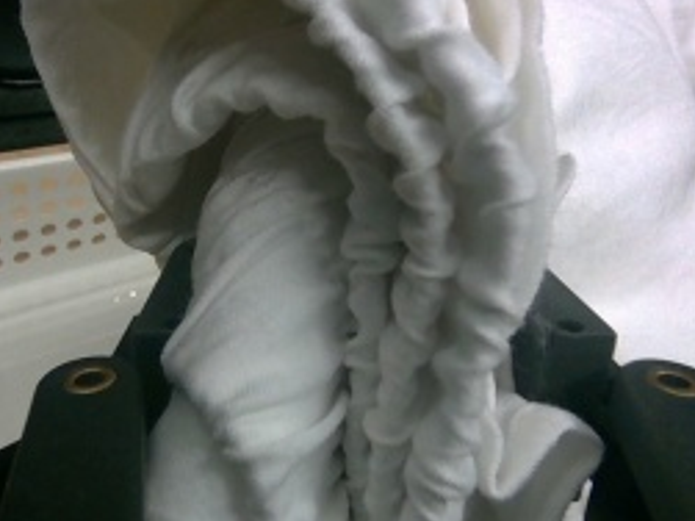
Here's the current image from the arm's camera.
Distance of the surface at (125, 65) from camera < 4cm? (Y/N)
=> N
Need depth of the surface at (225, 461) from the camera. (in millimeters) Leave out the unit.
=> 69
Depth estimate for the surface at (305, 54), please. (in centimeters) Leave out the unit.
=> 6.7
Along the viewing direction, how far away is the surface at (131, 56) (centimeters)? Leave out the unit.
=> 8.1
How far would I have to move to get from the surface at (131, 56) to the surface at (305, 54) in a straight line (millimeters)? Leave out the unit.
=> 29
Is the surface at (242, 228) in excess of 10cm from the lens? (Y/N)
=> N
